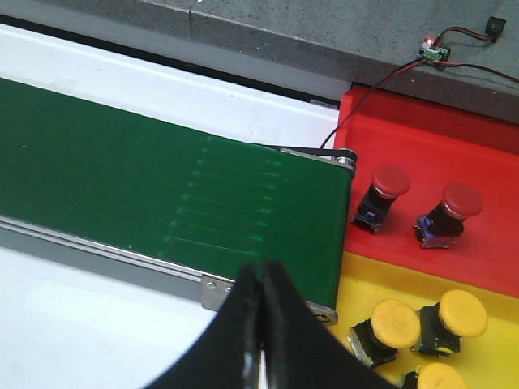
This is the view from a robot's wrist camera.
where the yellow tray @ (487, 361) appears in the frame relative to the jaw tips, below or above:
below
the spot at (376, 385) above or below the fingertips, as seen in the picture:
below
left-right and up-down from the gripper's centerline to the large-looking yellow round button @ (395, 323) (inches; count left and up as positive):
-4, -5
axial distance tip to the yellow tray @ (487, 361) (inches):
8
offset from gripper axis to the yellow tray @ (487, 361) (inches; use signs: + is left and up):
-8, -8
